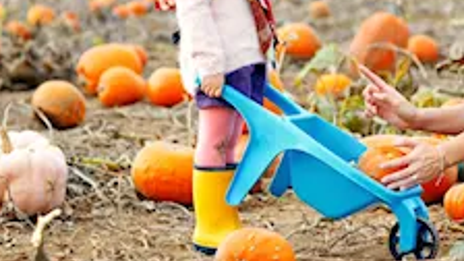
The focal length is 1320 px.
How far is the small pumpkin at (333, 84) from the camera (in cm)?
556.4
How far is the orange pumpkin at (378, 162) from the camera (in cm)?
399.8
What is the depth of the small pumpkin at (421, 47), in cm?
670.3
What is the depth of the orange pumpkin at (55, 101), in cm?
551.6
